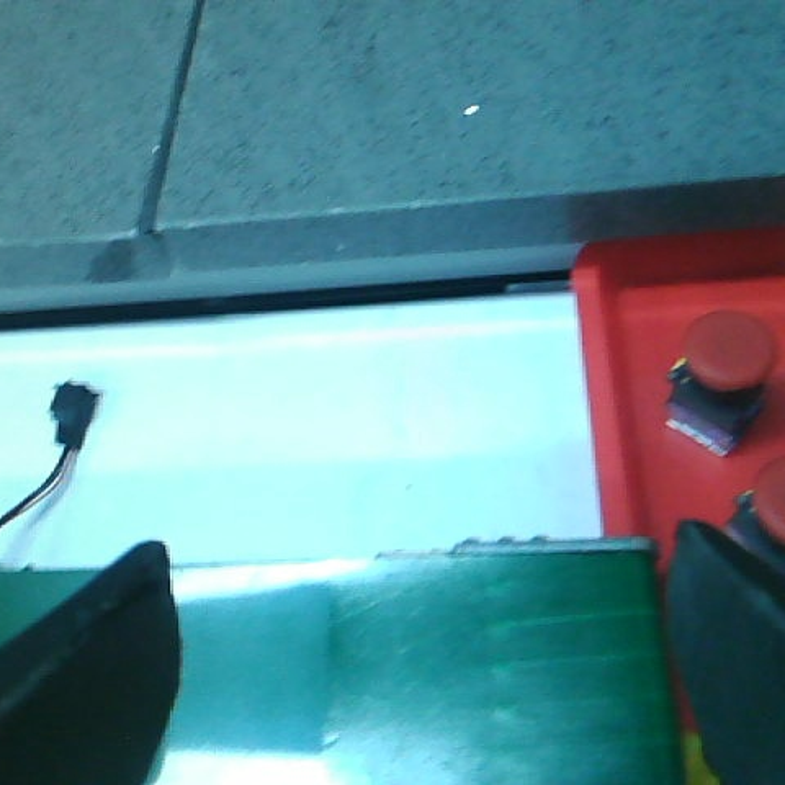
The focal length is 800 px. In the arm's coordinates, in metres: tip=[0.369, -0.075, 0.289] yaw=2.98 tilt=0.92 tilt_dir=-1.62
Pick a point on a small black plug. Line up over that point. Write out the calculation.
Small black plug: at (76, 401)
Going straight down, the gripper lands at: (523, 762)
Offset right in the image ≈ -0.241 m
Offset up in the image ≈ 0.199 m
Image right, in the arm's axes = (cos(yaw), sin(yaw)) = (cos(2.98), sin(2.98)) = (-0.987, 0.161)
Image up, in the arm's axes = (-sin(yaw), cos(yaw)) = (-0.161, -0.987)
Move = offset right × image right + offset up × image up = -0.241 × (-0.987, 0.161) + 0.199 × (-0.161, -0.987) = (0.206, -0.235) m
Target = tip + move = (0.369, -0.075) + (0.206, -0.235) = (0.575, -0.310) m
Distance to move = √(0.206² + (-0.235)²) = 0.313 m
Lined up before moving (within 0.02 m)? 0.313 ≥ 0.02, so no
